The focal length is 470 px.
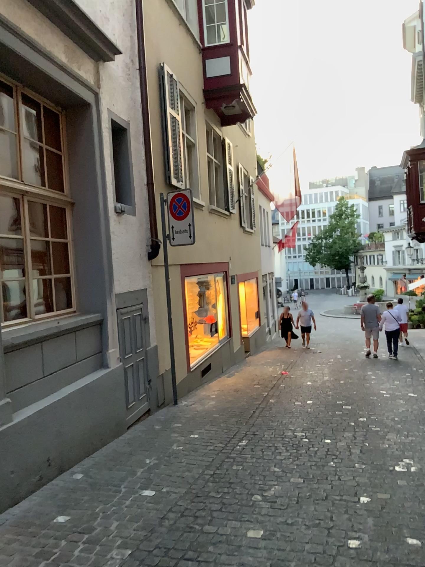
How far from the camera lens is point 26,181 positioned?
4.68 m

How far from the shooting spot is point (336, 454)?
4.44 metres

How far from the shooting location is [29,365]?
388 centimetres

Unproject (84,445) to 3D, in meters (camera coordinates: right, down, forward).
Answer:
(-1.22, 1.61, 4.53)

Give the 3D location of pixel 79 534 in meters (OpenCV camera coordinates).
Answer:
(-0.85, 1.66, 3.06)

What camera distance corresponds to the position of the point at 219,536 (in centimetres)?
299

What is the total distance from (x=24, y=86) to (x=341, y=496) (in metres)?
4.57

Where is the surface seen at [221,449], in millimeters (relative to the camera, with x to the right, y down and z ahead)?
(97, 1710, 4691)

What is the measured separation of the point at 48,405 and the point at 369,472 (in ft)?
9.09

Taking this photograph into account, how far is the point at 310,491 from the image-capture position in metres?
3.61

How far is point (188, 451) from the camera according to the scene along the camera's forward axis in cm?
466

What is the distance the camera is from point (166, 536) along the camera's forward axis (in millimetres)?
3023

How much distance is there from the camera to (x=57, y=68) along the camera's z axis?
4418 mm

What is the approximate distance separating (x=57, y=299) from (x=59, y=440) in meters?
1.48

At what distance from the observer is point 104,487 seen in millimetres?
3809
